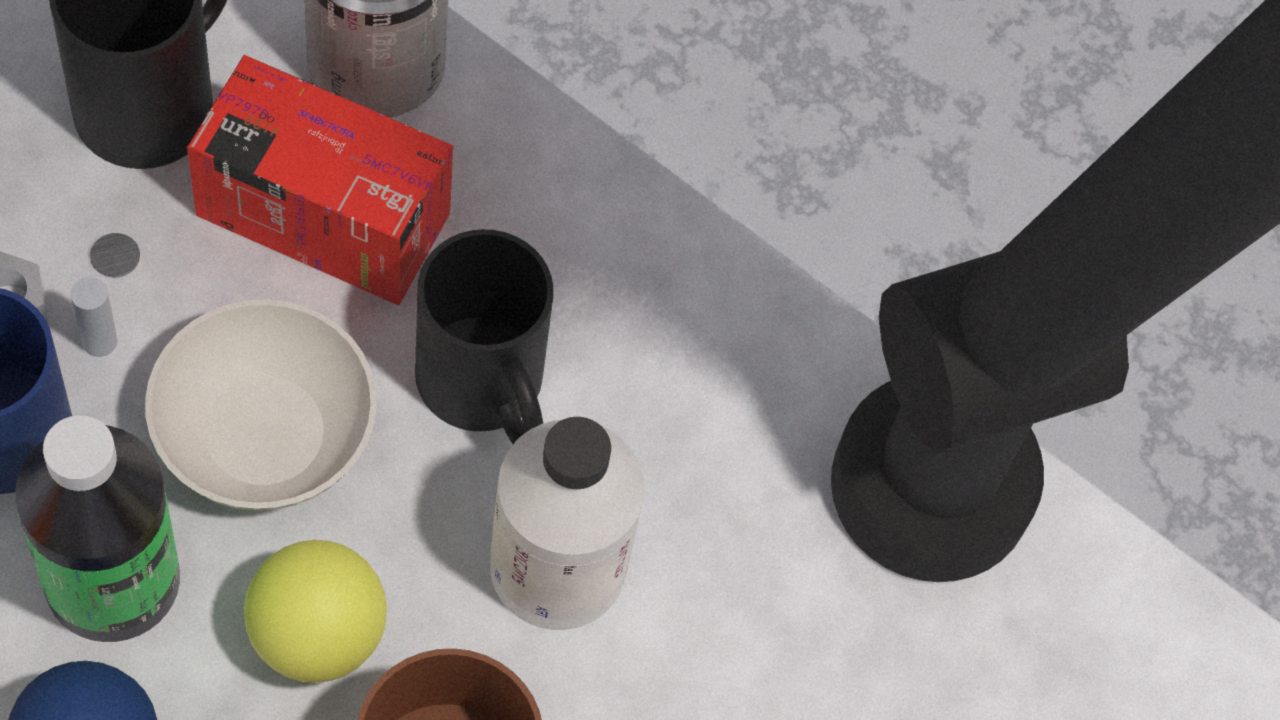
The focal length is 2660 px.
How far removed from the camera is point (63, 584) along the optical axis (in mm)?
1213

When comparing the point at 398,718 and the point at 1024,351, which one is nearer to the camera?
the point at 1024,351

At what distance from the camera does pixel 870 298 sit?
227.7 centimetres

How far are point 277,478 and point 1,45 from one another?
11.54 inches

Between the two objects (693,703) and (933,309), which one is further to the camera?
(693,703)

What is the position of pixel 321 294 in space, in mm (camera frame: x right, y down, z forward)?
(-164, -34, 1366)

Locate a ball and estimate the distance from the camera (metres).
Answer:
(315, 611), 1.224 metres

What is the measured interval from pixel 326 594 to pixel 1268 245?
52.20 inches

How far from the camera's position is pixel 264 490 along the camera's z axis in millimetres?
1309

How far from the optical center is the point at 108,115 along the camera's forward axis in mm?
1342

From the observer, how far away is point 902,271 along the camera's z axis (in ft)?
7.52

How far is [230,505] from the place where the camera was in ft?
4.18

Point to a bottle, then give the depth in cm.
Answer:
(565, 523), 120.0 cm

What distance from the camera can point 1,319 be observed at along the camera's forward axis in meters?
1.28

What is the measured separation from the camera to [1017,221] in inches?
91.46

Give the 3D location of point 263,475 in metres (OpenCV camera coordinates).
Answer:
(-0.186, 0.057, 1.316)

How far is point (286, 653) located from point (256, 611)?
2.4 cm

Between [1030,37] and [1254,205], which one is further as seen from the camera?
[1030,37]

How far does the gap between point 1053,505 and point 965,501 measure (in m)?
0.08
